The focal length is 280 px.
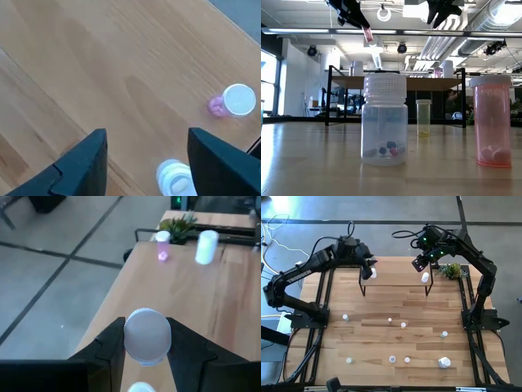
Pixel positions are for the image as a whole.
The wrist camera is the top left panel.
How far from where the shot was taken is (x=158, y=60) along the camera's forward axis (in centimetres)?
30.1

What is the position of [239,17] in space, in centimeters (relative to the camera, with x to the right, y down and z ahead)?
(52.1, -38.7, 133.5)

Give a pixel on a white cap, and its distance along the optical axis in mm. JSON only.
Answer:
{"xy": [237, 102], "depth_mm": 231}

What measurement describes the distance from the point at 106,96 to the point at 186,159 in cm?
10.4

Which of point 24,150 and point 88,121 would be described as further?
point 24,150

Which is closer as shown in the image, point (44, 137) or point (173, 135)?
point (173, 135)

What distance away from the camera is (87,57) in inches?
11.93

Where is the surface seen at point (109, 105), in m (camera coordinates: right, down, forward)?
(-0.022, 0.008, 0.296)

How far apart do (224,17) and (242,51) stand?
0.138 feet

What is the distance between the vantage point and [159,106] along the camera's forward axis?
11.59 inches

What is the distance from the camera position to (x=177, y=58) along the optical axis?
300mm

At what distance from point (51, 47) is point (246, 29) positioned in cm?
123.2

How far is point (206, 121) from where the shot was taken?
291mm

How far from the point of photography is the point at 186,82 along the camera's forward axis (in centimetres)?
29.7

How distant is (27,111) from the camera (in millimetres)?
446

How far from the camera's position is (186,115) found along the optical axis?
0.292 meters

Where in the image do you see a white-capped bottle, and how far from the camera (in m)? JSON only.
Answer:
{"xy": [174, 182], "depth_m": 0.228}

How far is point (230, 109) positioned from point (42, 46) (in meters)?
0.204

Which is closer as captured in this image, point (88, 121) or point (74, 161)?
point (74, 161)
